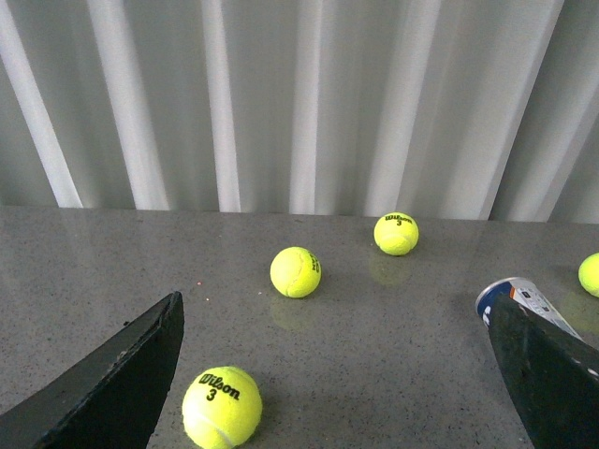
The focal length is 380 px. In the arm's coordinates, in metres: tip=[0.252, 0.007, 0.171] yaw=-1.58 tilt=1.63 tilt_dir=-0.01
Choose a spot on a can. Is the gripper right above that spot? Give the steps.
Can: pixel (520, 289)
Spot straight below the gripper: below the picture
Gap right in the picture ≈ 0.239 m
Gap up in the picture ≈ 0.254 m
Picture right, in the arm's axes = (cos(yaw), sin(yaw)) = (cos(-1.58), sin(-1.58)) = (-0.009, -1.000)
Picture up, in the arm's axes = (-sin(yaw), cos(yaw)) = (1.000, -0.009)
Move = gap right * picture right + gap up * picture up = 0.239 * (-0.009, -1.000) + 0.254 * (1.000, -0.009) = (0.252, -0.241) m
Goal = tip + move = (0.252, 0.007) + (0.252, -0.241) = (0.504, -0.234) m
Distance to move = sqrt(0.252^2 + (-0.241)^2) = 0.349 m
Lined up (within 0.02 m)? 0.349 >= 0.02, so no
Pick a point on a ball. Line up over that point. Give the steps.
Ball: pixel (221, 401)
Spot straight below the gripper: below the picture
Gap right in the picture ≈ -0.067 m
Gap up in the picture ≈ 0.131 m
Picture right, in the arm's axes = (cos(yaw), sin(yaw)) = (cos(-1.58), sin(-1.58)) = (-0.009, -1.000)
Picture up, in the arm's axes = (-sin(yaw), cos(yaw)) = (1.000, -0.009)
Move = gap right * picture right + gap up * picture up = -0.067 * (-0.009, -1.000) + 0.131 * (1.000, -0.009) = (0.132, 0.066) m
Goal = tip + move = (0.252, 0.007) + (0.132, 0.066) = (0.384, 0.073) m
Distance to move = sqrt(0.132^2 + 0.066^2) = 0.148 m
Lined up before the move (within 0.02 m)? 0.148 >= 0.02, so no
